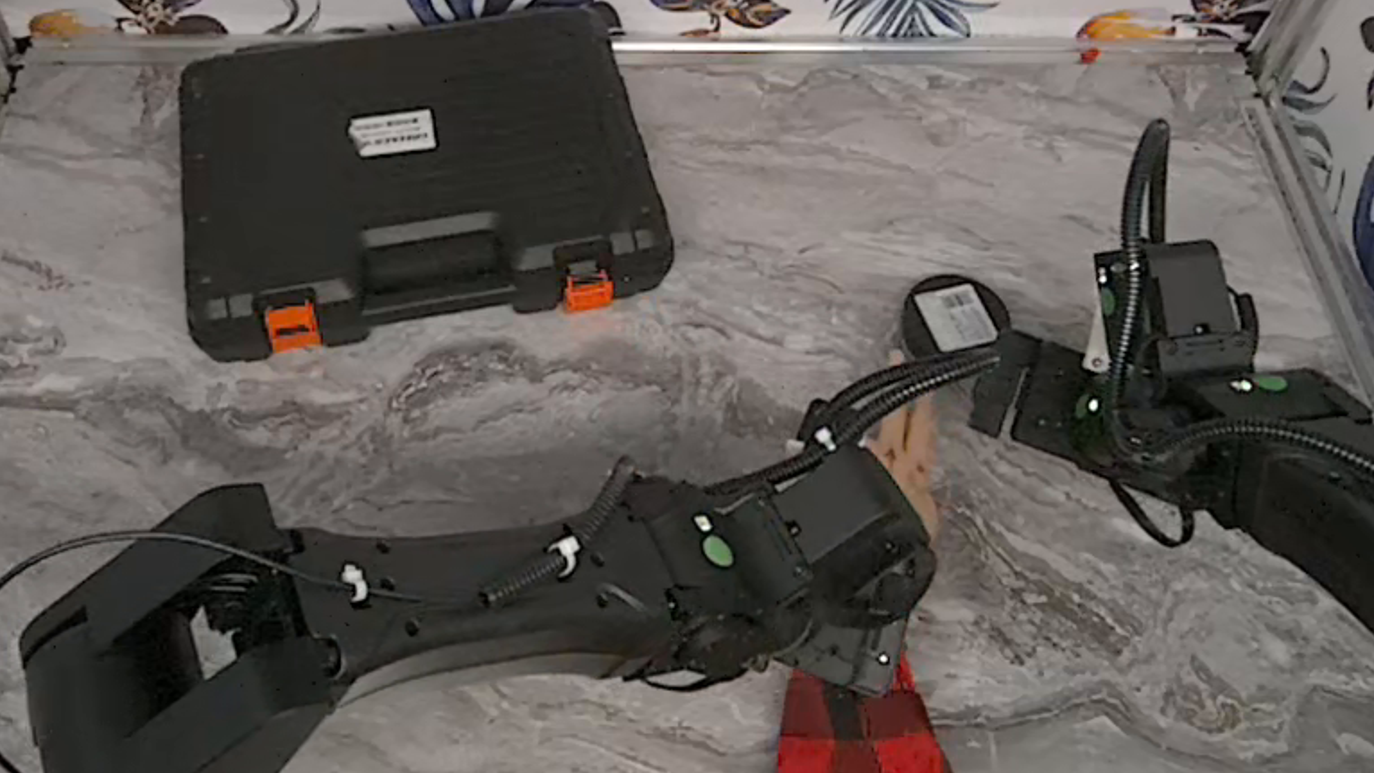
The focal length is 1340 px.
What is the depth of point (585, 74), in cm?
113.2
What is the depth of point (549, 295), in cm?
101.9
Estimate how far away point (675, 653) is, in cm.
59.7
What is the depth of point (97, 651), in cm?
49.0
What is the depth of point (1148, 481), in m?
0.810
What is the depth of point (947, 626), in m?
0.904
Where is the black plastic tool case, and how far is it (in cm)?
(334, 189), 108.2 cm
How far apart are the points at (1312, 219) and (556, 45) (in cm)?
67.5
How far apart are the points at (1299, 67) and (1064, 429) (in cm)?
62.3
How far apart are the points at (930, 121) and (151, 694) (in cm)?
89.3
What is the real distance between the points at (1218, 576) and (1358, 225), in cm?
41.0
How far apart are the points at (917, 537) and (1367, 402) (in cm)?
59.1
